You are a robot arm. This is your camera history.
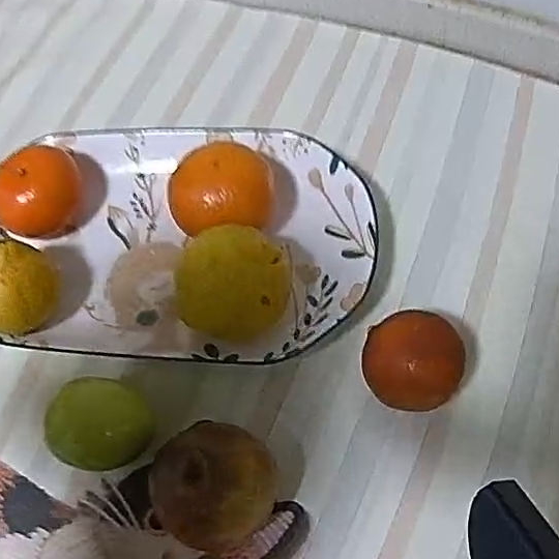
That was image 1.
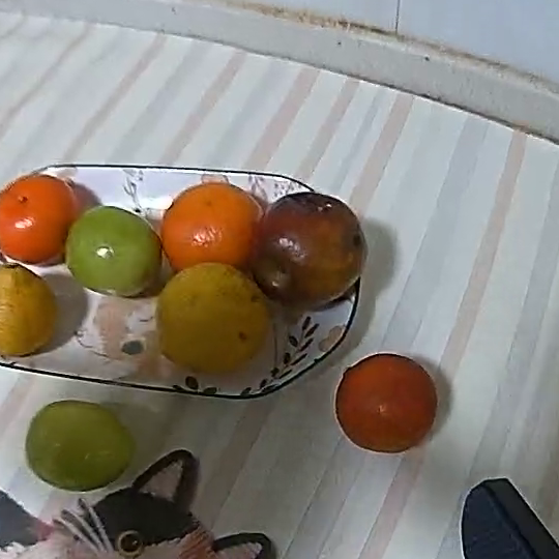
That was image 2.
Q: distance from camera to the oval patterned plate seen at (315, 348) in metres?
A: 0.362 m
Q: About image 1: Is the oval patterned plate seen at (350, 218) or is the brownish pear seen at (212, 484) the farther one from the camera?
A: the oval patterned plate
